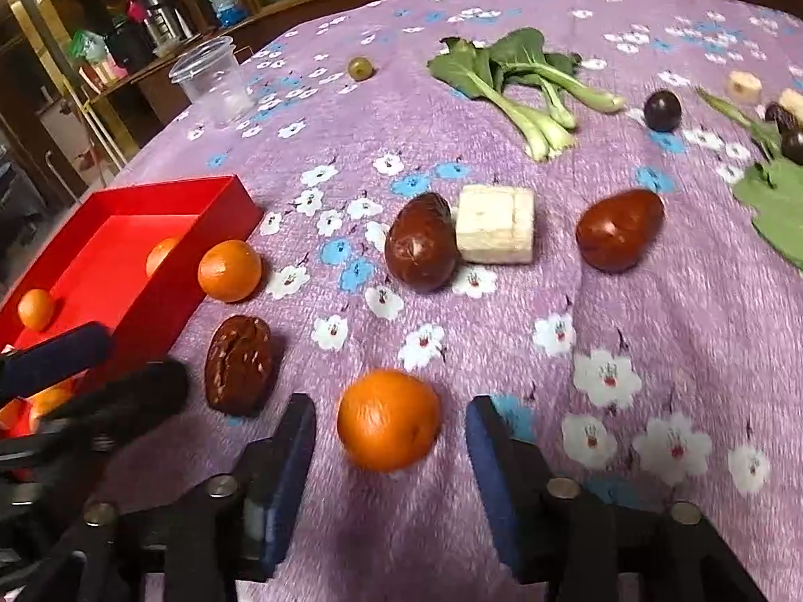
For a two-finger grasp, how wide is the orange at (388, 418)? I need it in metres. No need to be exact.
0.03

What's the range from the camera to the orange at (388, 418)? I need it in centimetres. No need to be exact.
12

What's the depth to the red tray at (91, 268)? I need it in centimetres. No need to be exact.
30

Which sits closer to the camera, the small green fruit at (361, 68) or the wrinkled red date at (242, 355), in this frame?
wrinkled red date

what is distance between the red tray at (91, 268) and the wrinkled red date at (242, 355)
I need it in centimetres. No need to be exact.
25

